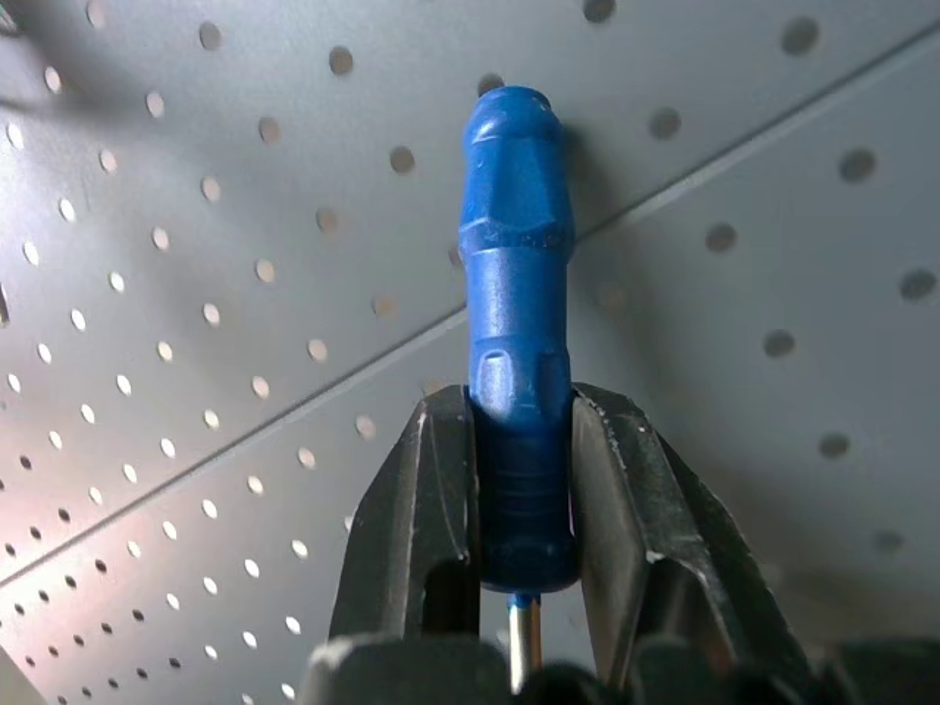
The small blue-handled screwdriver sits nine centimetres from the camera.
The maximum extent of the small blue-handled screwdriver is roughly eight centimetres.
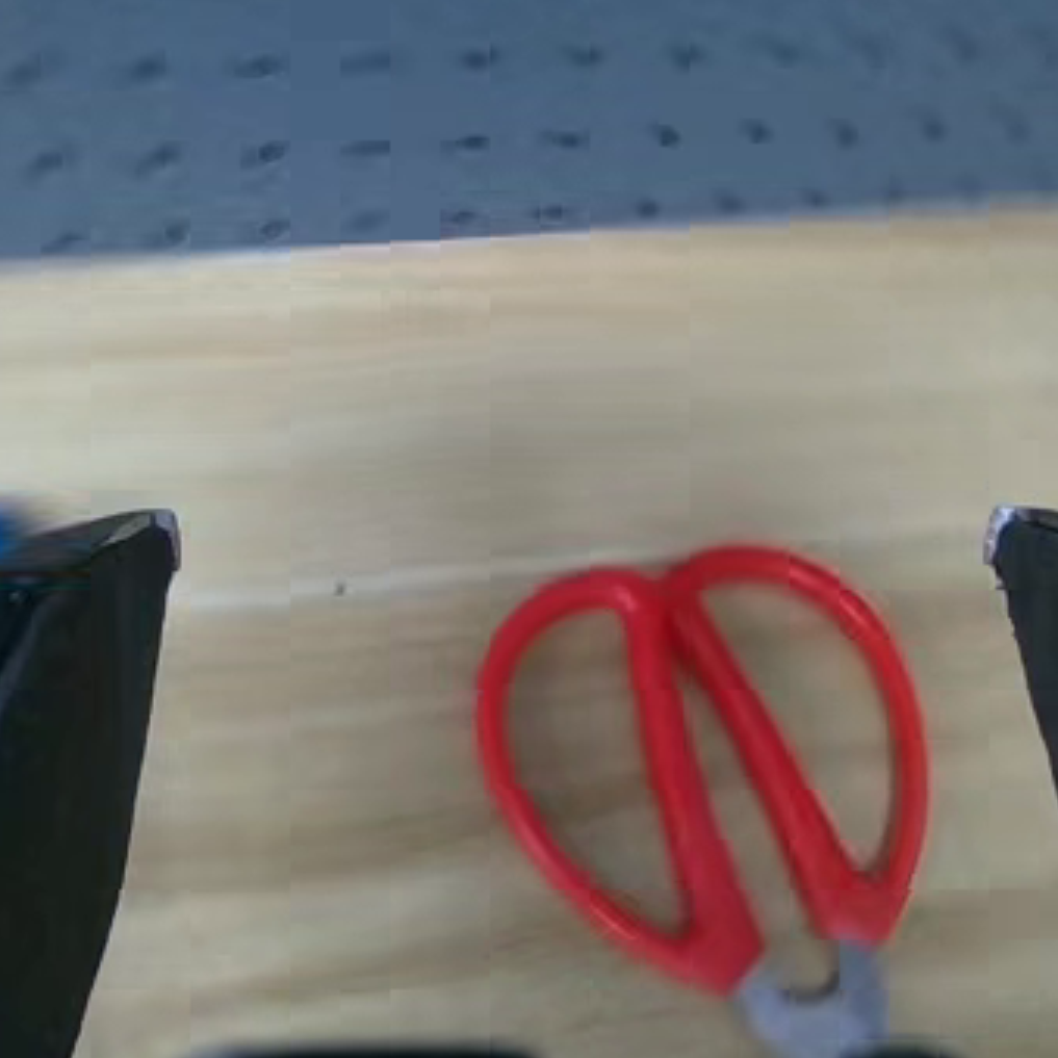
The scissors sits twenty-three centimetres from the camera.
